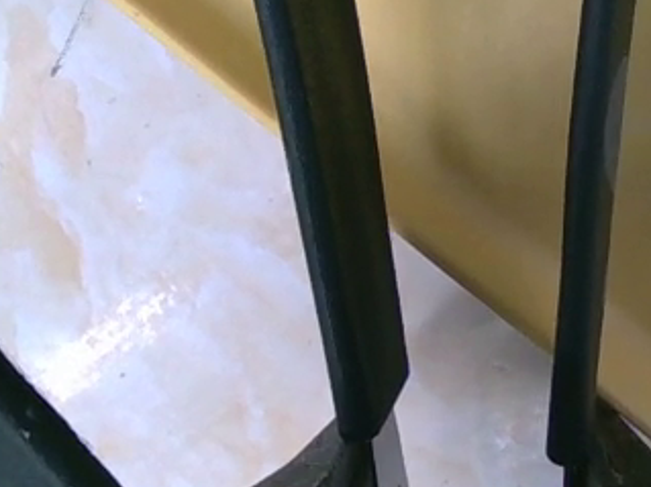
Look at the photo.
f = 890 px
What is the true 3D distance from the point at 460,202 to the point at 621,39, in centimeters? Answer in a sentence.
I get 4 cm.
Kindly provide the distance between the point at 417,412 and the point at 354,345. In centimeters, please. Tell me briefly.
Somewhere around 5 cm.
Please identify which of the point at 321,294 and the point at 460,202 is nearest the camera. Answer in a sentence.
The point at 321,294 is closer to the camera.
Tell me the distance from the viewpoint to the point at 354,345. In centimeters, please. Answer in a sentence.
The camera is 12 cm from the point at 354,345.
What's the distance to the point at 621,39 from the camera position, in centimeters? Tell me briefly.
Somewhere near 11 cm.
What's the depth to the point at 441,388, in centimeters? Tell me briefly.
Somewhere near 16 cm.
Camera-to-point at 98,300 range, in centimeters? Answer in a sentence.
I'd say 18 cm.
